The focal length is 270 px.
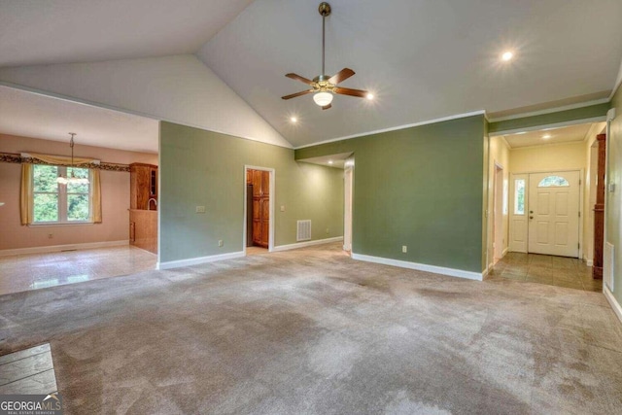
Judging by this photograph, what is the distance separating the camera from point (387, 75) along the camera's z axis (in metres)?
4.32

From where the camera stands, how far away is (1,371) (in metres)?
2.07

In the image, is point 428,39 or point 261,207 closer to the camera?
point 428,39

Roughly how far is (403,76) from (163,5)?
3355 millimetres

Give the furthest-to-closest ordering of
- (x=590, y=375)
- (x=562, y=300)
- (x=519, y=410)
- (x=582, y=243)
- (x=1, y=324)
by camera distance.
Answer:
(x=582, y=243) > (x=562, y=300) > (x=1, y=324) > (x=590, y=375) > (x=519, y=410)

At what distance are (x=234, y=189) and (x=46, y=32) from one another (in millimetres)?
3836

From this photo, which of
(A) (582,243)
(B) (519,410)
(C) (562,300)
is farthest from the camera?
(A) (582,243)

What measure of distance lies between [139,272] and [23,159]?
465cm

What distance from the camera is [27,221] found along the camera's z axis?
6.57 meters

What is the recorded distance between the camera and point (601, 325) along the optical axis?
2953 mm

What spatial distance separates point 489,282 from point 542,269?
6.11ft

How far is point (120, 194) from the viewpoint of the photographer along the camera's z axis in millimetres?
8109

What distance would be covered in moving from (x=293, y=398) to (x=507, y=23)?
434 centimetres

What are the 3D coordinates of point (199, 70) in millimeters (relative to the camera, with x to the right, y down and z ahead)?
(-2184, -2689, 5312)

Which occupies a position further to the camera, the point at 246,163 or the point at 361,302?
the point at 246,163

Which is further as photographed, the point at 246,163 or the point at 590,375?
the point at 246,163

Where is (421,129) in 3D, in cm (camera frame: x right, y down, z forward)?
(213, -150, 522)

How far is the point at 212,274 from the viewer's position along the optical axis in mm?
4848

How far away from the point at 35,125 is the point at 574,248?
12.2 metres

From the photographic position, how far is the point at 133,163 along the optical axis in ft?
26.6

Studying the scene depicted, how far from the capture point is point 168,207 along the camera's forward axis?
204 inches

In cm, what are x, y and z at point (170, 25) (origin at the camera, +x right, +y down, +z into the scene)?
(-189, -245, 365)

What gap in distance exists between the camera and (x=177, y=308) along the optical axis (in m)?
3.32
